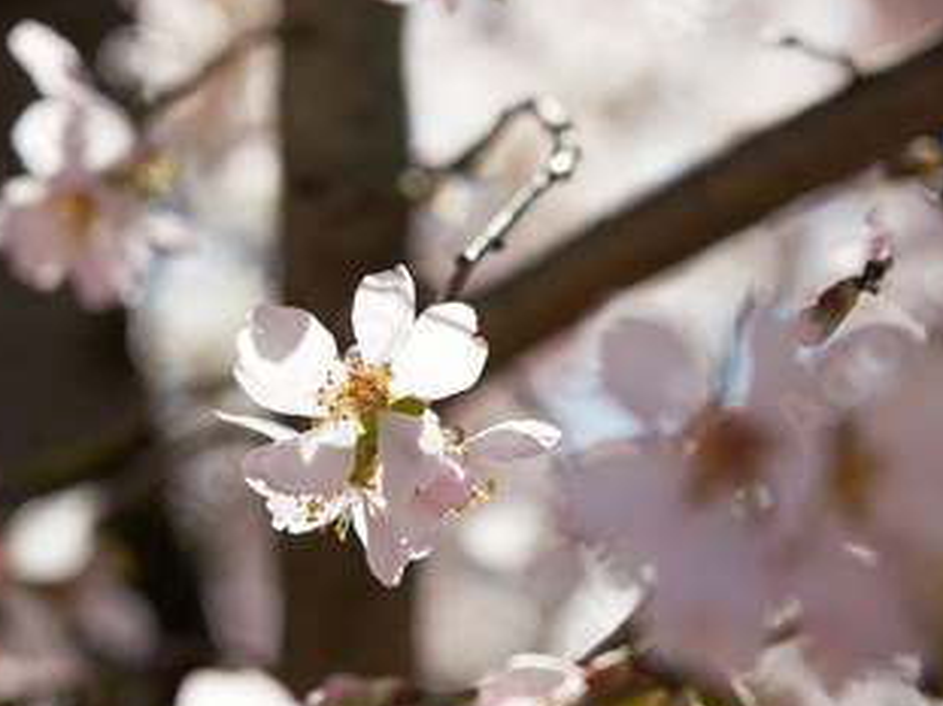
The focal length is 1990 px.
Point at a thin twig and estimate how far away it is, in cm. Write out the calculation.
Position in the image: (526, 192)
Edges: (450, 298), (559, 107)
Apparent span = sqrt((559 - 450)**2 + (298 - 107)**2) = 220 px
Actual span ~ 3.1 cm
Depth = focal length * actual span / apparent span = 1990 * 3.1 / 220 = 28.0 cm
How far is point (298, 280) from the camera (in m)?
0.384
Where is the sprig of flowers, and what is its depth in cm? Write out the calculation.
Position in the image: (374, 422)
Edges: (271, 304), (453, 513)
Apparent span = sqrt((453 - 271)**2 + (513 - 304)**2) = 277 px
Actual span ~ 3.4 cm
Depth = focal length * actual span / apparent span = 1990 * 3.4 / 277 = 24.4 cm
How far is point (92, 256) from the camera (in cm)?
36.4
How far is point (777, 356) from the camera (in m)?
0.205
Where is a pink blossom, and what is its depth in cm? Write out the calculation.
Position in the image: (698, 486)
Edges: (683, 331), (711, 671)
Apparent span = sqrt((711 - 683)**2 + (671 - 331)**2) = 341 px
Actual span ~ 3.5 cm
Depth = focal length * actual span / apparent span = 1990 * 3.5 / 341 = 20.4 cm
